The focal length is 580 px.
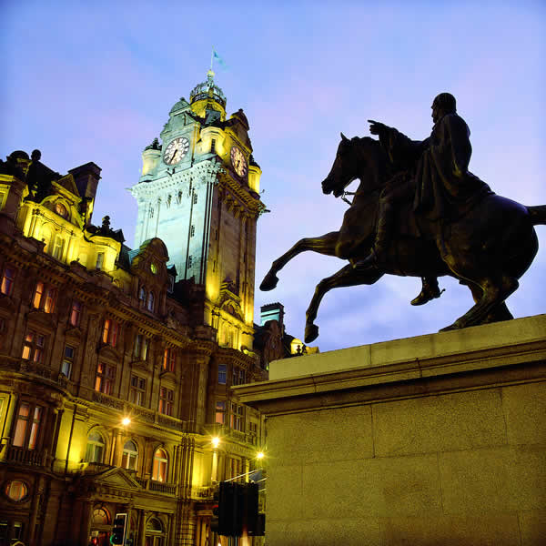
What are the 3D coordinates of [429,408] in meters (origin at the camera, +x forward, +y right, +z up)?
(5.93, 1.60, -1.38)

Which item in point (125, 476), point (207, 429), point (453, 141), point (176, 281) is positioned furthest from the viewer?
point (176, 281)

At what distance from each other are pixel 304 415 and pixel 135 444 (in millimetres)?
36902

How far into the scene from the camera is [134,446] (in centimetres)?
4056

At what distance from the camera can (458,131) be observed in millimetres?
7031

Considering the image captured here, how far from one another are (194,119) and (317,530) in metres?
60.8

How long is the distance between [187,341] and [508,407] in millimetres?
43557

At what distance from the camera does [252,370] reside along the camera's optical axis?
5334 centimetres

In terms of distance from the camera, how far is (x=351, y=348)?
6.61 metres

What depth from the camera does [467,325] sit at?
642 centimetres

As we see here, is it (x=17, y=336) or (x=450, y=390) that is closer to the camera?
(x=450, y=390)

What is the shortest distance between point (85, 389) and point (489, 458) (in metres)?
35.0

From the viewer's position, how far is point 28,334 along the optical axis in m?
34.7

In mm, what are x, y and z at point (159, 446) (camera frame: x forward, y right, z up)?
(42594, -8283, -12675)

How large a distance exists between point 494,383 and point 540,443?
659 millimetres

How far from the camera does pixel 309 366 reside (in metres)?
6.80

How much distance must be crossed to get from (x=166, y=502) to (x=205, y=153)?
33.3 m

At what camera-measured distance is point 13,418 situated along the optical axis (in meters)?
30.5

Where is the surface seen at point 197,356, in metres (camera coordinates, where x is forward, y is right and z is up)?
(48.41, -6.31, -6.92)

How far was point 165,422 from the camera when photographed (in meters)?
43.7

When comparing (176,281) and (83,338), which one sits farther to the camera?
(176,281)

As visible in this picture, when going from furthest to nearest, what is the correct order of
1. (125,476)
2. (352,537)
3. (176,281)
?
(176,281) > (125,476) > (352,537)
